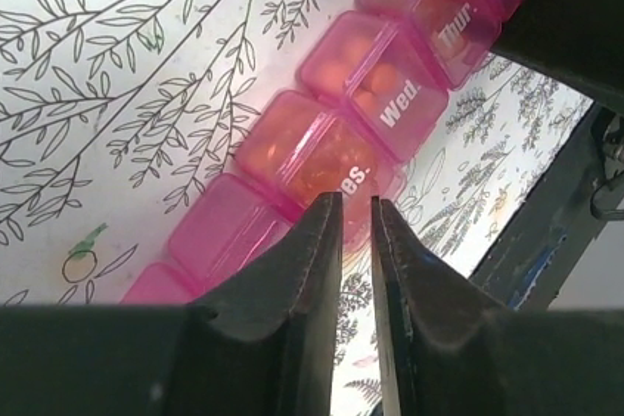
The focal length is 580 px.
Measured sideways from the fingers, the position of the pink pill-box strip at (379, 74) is 6 millimeters to the right.
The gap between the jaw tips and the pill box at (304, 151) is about 20 millimeters.
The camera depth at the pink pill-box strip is 152 millimeters.
